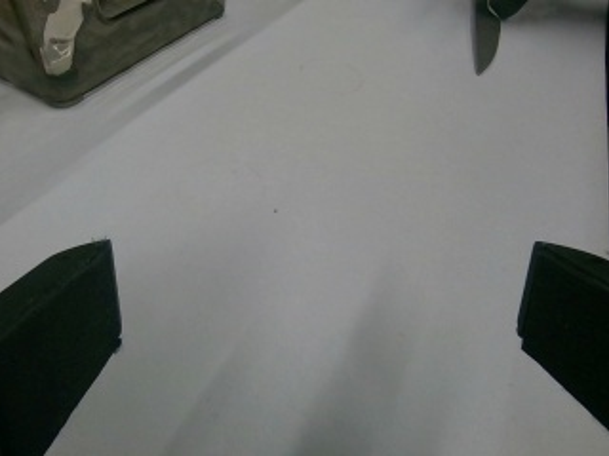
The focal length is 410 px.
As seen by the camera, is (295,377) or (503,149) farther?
(503,149)

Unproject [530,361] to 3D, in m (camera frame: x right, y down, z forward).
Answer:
(0.083, 0.050, 0.157)

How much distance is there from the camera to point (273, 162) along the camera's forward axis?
0.670 ft

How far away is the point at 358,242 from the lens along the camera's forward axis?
0.181m

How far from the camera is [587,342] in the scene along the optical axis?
72 millimetres

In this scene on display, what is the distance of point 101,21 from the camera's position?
0.200m

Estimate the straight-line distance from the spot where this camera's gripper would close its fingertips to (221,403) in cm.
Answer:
5.9

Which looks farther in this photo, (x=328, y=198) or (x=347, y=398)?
(x=328, y=198)

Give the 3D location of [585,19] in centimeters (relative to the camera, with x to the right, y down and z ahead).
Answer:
(25.5, -19.0, 38.9)

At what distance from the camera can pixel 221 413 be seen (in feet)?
0.418

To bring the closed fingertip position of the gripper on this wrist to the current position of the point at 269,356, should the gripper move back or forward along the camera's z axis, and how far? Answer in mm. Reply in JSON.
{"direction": "forward", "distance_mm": 28}

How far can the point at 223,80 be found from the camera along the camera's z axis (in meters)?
0.242

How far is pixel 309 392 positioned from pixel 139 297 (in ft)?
0.226

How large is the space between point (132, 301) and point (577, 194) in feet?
0.742

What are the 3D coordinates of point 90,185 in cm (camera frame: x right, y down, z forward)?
(-9.5, -1.9, 17.7)

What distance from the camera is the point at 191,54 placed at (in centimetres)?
25.6

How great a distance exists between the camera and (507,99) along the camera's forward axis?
0.278 m

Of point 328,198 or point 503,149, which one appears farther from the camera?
point 503,149

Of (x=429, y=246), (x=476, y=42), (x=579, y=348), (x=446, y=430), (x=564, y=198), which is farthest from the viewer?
(x=476, y=42)

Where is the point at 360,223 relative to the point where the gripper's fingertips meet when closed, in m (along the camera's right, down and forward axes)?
(0.022, -0.010, 0.074)

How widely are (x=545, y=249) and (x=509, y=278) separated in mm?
110

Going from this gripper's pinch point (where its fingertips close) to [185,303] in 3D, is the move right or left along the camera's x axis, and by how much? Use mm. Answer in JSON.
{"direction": "left", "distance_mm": 47}

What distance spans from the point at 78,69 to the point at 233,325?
0.506 feet

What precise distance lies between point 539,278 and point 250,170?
0.142m

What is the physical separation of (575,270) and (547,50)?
334 mm

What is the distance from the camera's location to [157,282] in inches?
6.00

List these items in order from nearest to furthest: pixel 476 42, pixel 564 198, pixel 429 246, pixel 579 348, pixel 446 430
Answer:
pixel 579 348 → pixel 446 430 → pixel 429 246 → pixel 564 198 → pixel 476 42
